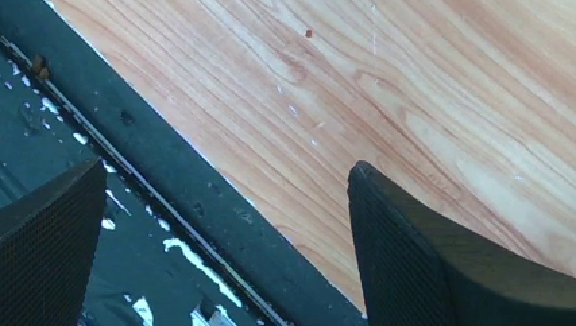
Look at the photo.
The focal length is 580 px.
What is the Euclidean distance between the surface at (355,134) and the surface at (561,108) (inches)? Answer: About 3.2 in.
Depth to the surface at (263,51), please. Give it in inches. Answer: About 10.0 in.
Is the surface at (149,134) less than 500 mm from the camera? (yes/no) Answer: Yes.
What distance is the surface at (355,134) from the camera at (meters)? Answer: About 0.251 m.
